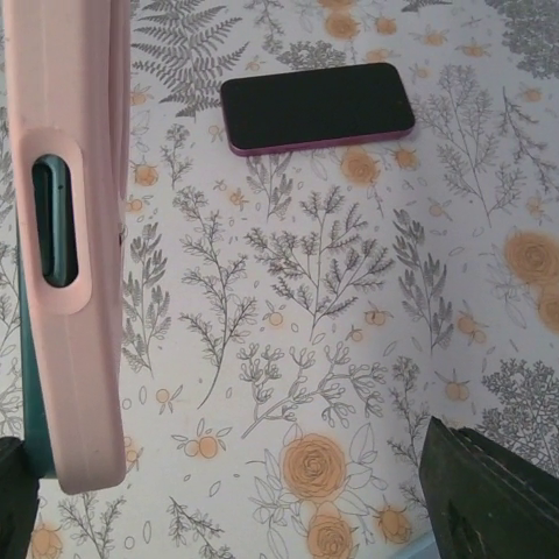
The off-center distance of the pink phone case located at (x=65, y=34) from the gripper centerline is 2.6 cm left.
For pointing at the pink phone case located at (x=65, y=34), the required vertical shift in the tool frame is up.
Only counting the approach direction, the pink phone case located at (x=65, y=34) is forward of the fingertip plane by 0.9 cm.
